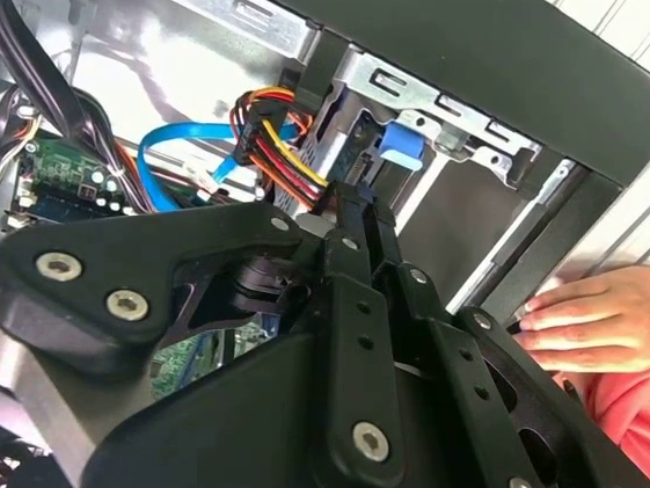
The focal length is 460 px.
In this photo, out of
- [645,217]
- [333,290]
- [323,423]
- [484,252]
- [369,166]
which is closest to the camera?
[323,423]

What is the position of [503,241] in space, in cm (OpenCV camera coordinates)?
(7.5, -0.1, 19.2)

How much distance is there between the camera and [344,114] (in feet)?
0.609

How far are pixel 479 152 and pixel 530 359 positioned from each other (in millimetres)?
94

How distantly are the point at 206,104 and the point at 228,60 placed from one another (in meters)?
0.034

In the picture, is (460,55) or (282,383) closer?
(282,383)

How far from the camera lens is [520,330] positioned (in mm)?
437

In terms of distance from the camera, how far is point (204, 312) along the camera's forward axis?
103 mm

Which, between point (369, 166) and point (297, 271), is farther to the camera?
point (369, 166)

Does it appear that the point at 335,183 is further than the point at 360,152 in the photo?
No

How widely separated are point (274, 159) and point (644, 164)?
0.138 metres

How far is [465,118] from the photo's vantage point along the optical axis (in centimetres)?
15.8

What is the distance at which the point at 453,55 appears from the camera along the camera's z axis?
0.142 meters

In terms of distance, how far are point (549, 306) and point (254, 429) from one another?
421mm

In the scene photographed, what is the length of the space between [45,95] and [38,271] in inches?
5.71

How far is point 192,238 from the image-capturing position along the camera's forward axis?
9.0 cm

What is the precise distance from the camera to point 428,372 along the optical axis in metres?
0.093

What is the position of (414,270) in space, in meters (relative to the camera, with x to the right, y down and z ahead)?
(0.025, 0.008, 0.130)

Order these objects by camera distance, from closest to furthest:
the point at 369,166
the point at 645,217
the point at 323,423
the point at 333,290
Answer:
the point at 323,423
the point at 333,290
the point at 369,166
the point at 645,217

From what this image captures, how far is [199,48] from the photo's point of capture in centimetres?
29.2

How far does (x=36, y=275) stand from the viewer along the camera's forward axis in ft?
0.215

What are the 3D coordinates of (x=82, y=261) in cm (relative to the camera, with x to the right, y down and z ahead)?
(-3.8, 0.3, 7.2)

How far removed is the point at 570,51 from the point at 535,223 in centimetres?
6.7
